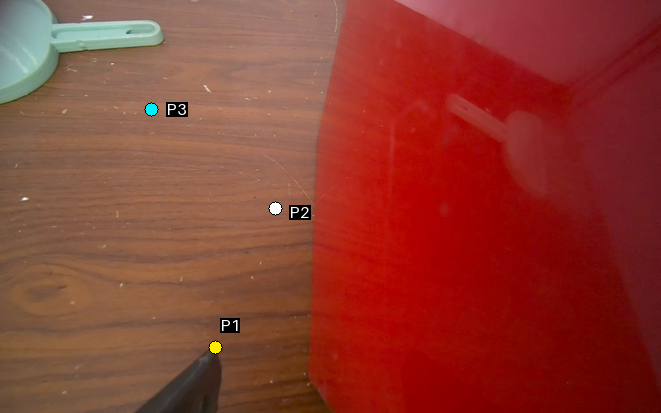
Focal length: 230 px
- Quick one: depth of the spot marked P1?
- Depth: 13 cm.
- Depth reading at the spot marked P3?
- 19 cm or so.
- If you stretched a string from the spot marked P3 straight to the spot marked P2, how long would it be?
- ~13 cm
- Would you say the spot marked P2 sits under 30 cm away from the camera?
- yes
